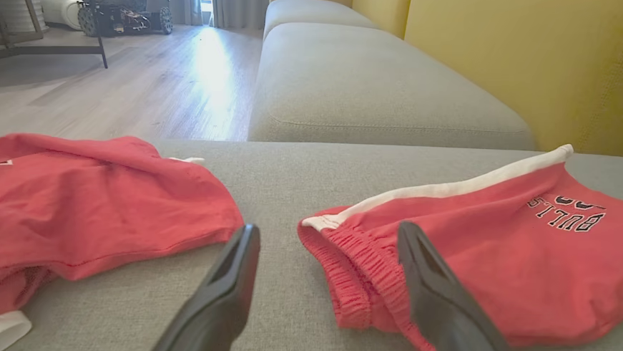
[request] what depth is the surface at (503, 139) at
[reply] 668 millimetres
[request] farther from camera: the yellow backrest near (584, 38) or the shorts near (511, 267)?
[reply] The yellow backrest
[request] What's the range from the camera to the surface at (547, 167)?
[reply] 332 millimetres
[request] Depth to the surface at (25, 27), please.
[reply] 2564 millimetres
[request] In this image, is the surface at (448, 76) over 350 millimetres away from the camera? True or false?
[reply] True
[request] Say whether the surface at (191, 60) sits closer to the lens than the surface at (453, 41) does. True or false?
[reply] False
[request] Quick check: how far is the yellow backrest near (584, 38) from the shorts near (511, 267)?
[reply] 638 millimetres
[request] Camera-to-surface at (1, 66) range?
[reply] 1955 millimetres
